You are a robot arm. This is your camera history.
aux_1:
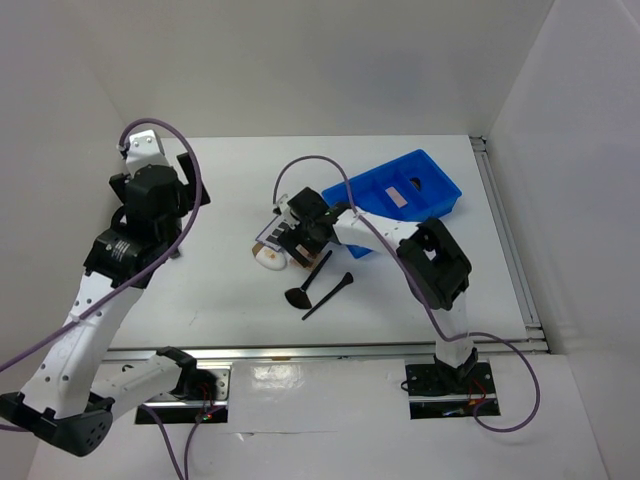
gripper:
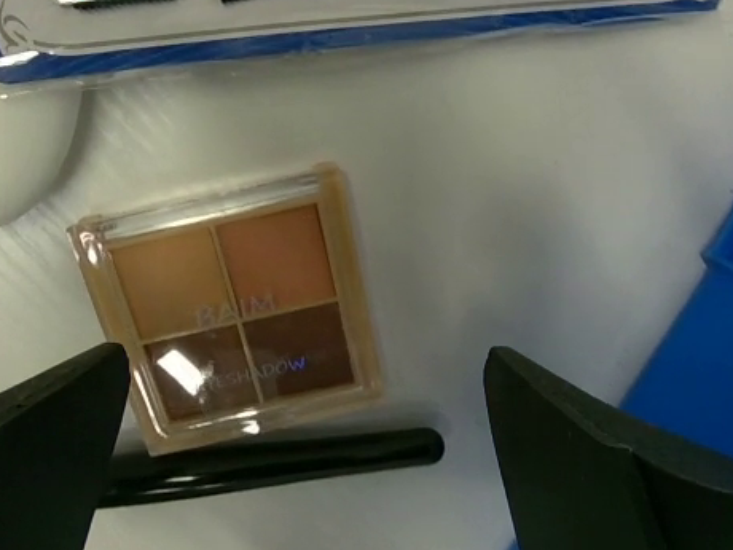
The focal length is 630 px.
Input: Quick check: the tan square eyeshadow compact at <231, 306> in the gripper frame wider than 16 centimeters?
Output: Nope.
